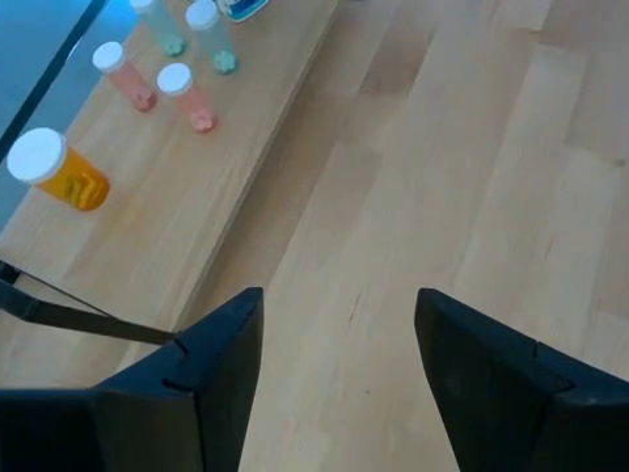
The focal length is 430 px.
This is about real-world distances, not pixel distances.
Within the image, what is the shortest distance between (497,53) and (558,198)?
0.514ft

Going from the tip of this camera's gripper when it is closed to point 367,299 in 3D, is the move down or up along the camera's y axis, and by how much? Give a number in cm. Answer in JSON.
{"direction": "down", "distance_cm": 3.2}

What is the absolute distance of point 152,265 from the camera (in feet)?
1.104

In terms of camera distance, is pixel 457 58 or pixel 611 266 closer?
pixel 611 266

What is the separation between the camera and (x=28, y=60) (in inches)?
67.45

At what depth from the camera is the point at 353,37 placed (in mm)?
440

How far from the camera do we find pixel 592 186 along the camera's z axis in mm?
350

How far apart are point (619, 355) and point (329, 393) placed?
0.210 metres

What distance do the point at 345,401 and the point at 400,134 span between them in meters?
0.237

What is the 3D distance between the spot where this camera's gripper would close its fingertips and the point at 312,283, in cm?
24.9

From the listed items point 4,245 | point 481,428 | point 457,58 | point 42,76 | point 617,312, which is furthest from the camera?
point 42,76

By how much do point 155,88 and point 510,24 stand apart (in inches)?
13.74

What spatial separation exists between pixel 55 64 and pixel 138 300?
1793mm

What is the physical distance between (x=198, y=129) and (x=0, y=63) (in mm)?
1937

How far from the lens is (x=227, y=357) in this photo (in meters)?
0.072

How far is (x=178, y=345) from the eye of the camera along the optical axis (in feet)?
0.238

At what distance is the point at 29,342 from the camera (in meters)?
0.379

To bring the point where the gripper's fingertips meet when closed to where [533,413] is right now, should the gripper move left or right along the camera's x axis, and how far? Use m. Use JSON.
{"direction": "right", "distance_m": 0.025}

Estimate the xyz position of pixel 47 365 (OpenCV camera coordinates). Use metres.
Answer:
(-0.240, 0.116, 0.368)

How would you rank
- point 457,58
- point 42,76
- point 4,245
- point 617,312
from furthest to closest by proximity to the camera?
point 42,76 → point 457,58 → point 4,245 → point 617,312

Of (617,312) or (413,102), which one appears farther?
(413,102)

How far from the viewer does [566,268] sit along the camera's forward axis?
331 millimetres

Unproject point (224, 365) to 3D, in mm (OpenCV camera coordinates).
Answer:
(-15, 22, 71)

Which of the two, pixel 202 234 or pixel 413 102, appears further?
pixel 413 102

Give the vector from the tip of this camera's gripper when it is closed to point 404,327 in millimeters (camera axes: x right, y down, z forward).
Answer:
(64, 51, 225)

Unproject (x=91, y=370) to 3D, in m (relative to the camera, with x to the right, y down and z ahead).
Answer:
(-0.196, 0.118, 0.361)

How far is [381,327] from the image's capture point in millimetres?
337
